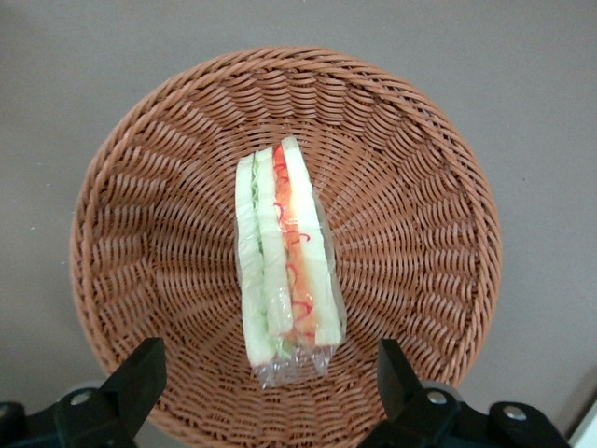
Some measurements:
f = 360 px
Prompt: I'm the arm. In my wrist camera, how far is the round reddish-brown wicker basket near [140, 214] above or below where I'm pointing, in inches? A rough figure will do.
Response: Up: 2 in

Prompt: How far does the hand need to go straight ahead to be even with the round reddish-brown wicker basket near [140, 214], in inches? A rough figure will do.
Response: Around 5 in

Prompt: I need to center on the round reddish-brown wicker basket near [140, 214]. Shift left or right?
Response: Left

